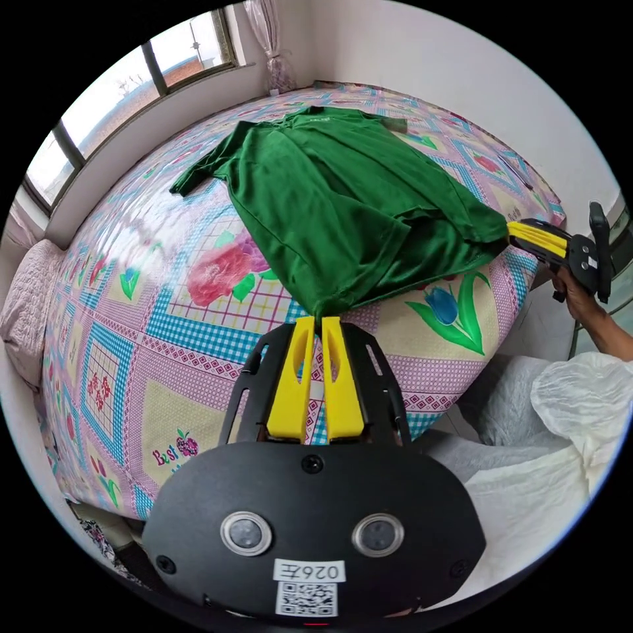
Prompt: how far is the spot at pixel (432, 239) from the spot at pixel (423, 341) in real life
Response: 153 millimetres

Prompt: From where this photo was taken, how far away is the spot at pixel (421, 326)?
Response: 196 millimetres

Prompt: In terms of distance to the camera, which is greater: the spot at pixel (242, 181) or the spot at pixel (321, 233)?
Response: the spot at pixel (242, 181)

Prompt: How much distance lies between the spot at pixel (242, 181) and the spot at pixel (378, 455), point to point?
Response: 406 millimetres

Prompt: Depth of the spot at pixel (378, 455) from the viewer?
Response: 47 millimetres

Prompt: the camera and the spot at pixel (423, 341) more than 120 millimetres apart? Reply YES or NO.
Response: YES

